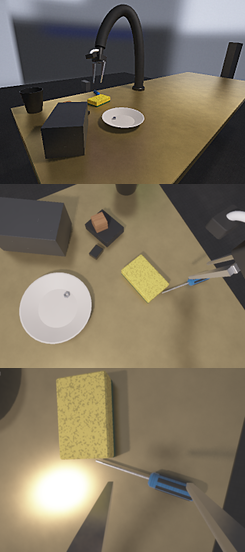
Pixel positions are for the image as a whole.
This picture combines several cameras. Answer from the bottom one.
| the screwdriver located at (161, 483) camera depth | 0.196 m. |
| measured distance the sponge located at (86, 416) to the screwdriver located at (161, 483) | 0.121 m. |
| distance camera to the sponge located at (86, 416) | 0.206 m. |
